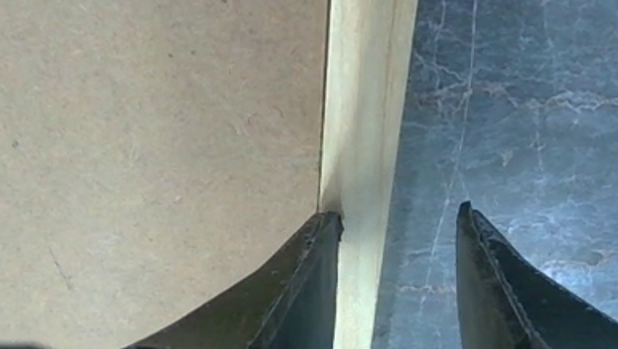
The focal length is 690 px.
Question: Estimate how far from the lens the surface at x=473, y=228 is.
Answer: 4.9 in.

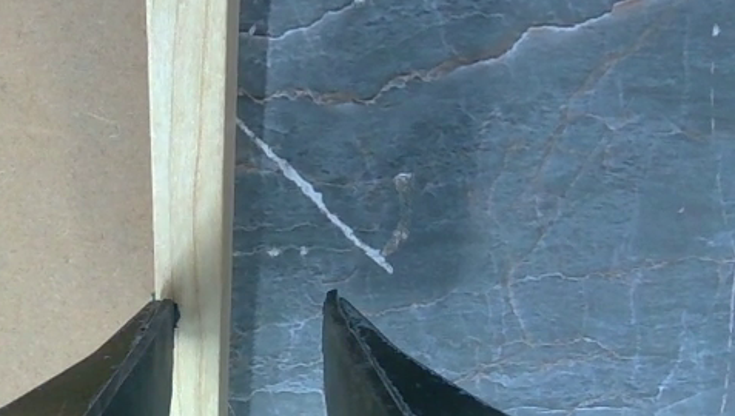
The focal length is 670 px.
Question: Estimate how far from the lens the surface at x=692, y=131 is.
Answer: 5.9 in.

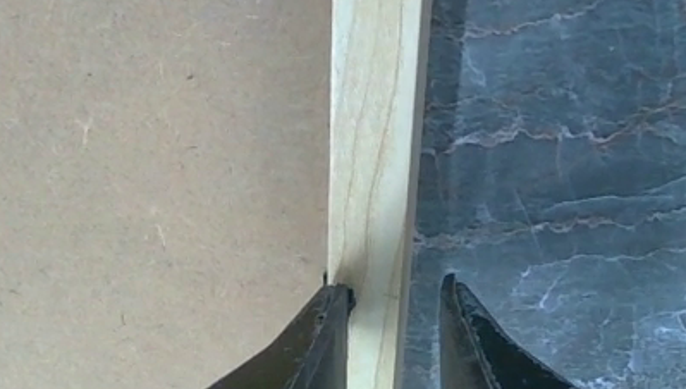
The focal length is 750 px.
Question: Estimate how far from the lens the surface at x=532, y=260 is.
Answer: 6.1 in.

